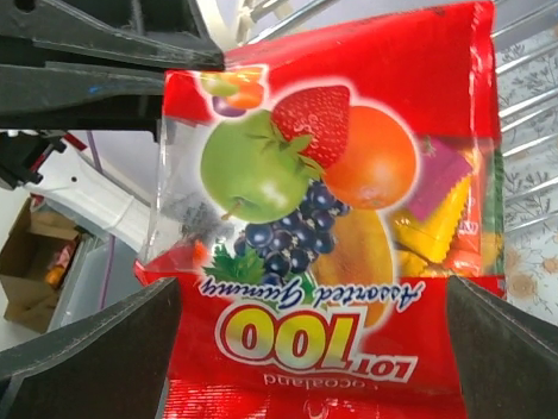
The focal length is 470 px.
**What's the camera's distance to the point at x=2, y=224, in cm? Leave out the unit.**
221.5

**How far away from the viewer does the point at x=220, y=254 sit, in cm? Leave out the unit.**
15.0

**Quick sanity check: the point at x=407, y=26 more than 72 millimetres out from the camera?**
Yep.

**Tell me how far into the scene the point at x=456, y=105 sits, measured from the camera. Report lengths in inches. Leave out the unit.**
5.5

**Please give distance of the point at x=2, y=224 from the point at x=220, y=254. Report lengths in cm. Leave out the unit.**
240.6

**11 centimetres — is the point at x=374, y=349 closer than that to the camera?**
Nope.

